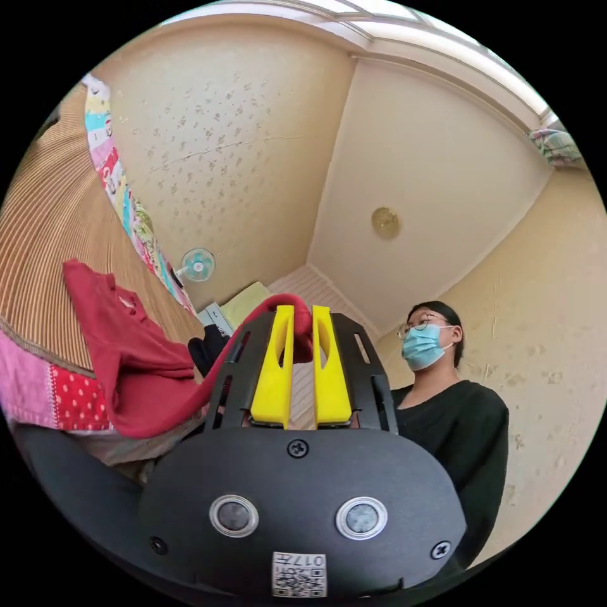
Depth reading at the point at [330, 290] (m)?
About 4.05 metres

Calculate the distance from the point at [374, 250] to the point at [330, 290]. Answer in m.
About 1.48 metres

Let me know the depth of the point at [291, 162]. Answer in m.
About 1.90 metres

So how far away from us is the point at [208, 167] in this picture (m)?
About 1.27 metres

Depth check: which is nearer the camera, the point at [233, 243] or the point at [235, 299]?
The point at [233, 243]

Please report the distance between the lens and the point at [367, 272]. Answer in m.
About 3.20 metres

